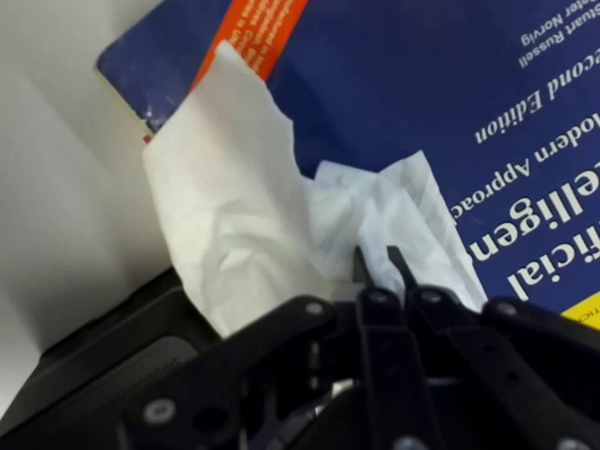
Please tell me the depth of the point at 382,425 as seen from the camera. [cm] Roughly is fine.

roughly 7 centimetres

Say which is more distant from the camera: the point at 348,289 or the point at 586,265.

the point at 586,265

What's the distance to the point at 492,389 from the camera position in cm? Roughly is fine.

roughly 9 centimetres

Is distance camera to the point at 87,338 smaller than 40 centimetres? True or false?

true

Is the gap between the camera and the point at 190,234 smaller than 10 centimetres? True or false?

false

